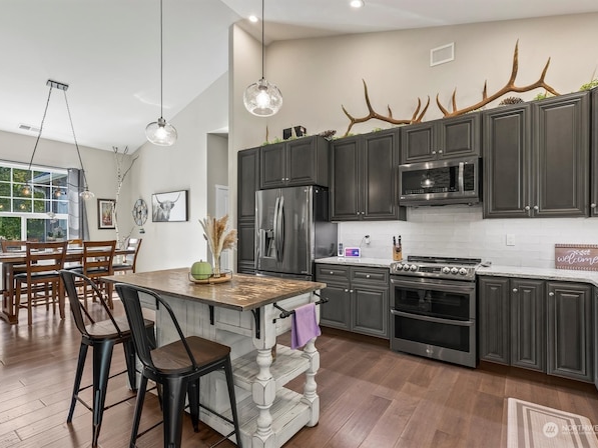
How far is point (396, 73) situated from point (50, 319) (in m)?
5.83

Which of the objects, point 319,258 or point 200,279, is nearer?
point 200,279

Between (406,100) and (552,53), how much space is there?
143cm

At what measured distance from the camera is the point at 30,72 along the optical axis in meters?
4.54

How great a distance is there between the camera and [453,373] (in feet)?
9.31

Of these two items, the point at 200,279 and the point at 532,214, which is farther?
the point at 532,214

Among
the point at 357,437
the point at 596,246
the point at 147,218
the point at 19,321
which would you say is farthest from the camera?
the point at 147,218

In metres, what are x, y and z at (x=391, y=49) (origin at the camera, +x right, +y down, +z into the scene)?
(1.19, -2.25, 4.07)

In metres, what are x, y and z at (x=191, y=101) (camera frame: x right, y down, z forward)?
(-2.18, -2.49, 6.42)

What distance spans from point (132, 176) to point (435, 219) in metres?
7.13

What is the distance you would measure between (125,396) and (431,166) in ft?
11.3

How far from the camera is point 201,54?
5.13m

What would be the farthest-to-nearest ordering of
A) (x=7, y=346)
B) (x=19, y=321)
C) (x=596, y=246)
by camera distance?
(x=19, y=321)
(x=7, y=346)
(x=596, y=246)

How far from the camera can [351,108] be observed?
4.35 meters

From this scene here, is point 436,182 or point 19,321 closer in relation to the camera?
point 436,182

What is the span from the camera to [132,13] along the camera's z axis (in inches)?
159

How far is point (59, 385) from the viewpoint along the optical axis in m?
2.60

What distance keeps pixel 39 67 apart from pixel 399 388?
6065 millimetres

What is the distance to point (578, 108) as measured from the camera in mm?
2705

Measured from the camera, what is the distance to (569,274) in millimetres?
2654

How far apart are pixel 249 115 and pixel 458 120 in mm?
2919

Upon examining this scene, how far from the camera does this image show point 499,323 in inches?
110

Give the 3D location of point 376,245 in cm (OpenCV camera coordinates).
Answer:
(100, 28, 408)
